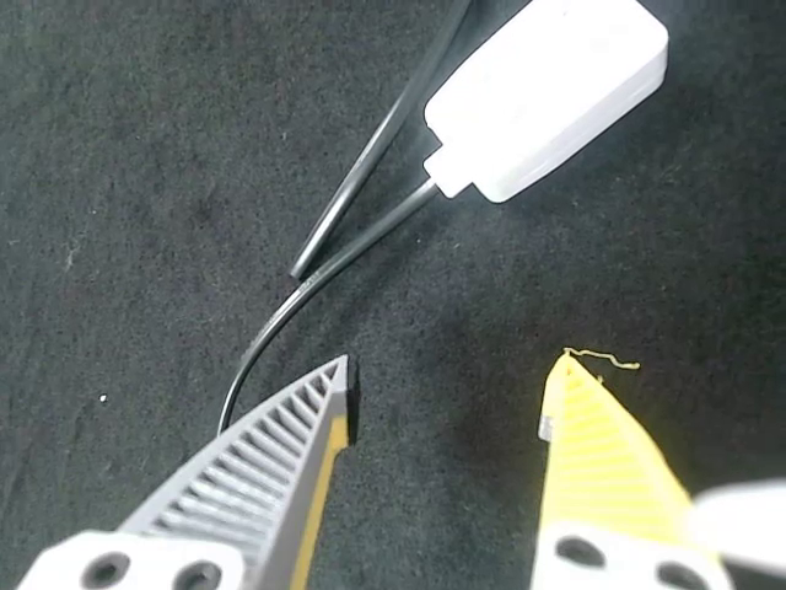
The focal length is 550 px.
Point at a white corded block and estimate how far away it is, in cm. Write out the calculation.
Location: (571, 64)
Endpoints: (495, 34), (582, 147)
Apparent size = √((582 − 495)² + (147 − 34)²) = 143 px
True size ≈ 3.3 cm
Distance from the camera = focal length × true size ÷ apparent size = 550 × 3.3 ÷ 143 = 12.7 cm
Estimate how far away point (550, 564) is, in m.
0.072
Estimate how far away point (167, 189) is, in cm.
18.6
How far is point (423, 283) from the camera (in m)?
0.147
